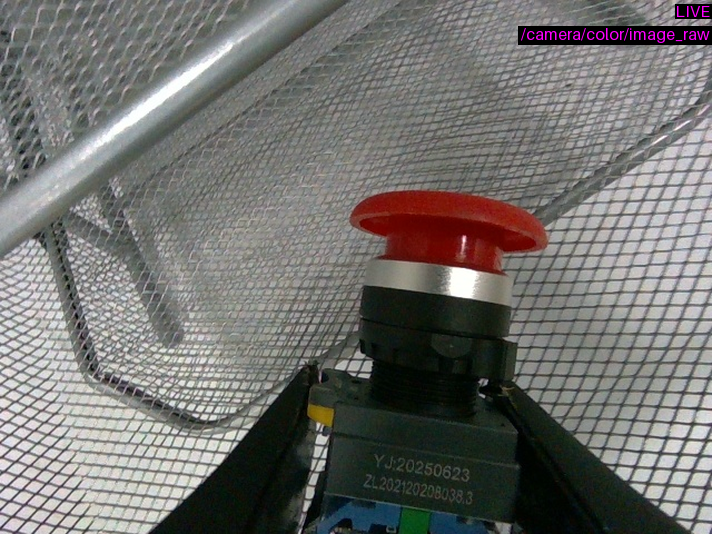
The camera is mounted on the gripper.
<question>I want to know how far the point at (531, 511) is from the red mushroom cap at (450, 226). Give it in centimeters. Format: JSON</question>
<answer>{"answer_cm": 5.2}</answer>
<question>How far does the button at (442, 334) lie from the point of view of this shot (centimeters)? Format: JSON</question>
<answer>{"answer_cm": 7.6}</answer>
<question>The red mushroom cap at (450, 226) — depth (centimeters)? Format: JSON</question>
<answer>{"answer_cm": 7.8}</answer>
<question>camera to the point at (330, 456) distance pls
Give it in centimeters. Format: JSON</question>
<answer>{"answer_cm": 7.5}</answer>
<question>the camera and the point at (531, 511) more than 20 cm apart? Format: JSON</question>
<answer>{"answer": false}</answer>
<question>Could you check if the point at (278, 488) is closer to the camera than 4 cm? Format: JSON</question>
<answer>{"answer": false}</answer>
